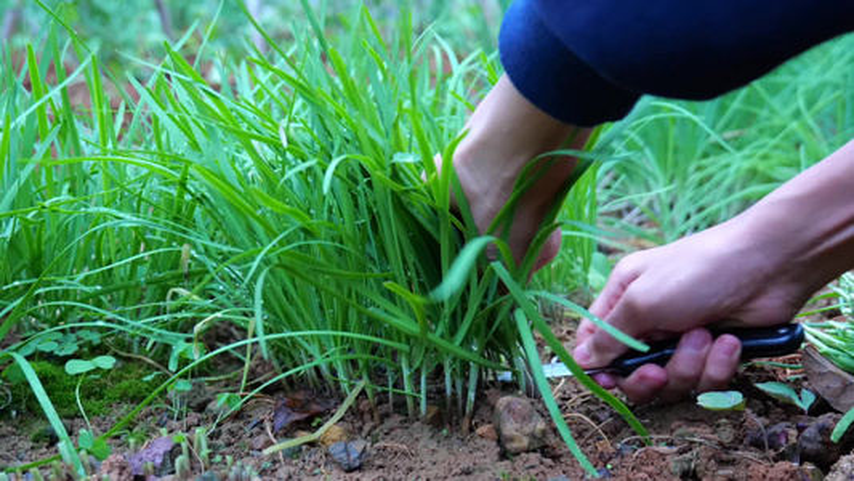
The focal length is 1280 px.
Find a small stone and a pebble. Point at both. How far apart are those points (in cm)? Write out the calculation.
Small stone: at (821, 441), depth ≈ 69.6 cm
Pebble: at (519, 425), depth ≈ 69.5 cm
Difference across the image ≈ 16.4 cm
Depth difference = 69.6 - 69.5 = 0.1 cm
Total distance = √(difference across the image² + depth difference²) = √(16.4² + 0.1²) = 16.4 cm
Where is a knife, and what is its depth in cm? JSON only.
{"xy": [667, 348], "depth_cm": 75.8}
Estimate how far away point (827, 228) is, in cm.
74.9
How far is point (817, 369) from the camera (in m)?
0.75
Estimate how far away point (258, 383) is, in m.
0.78
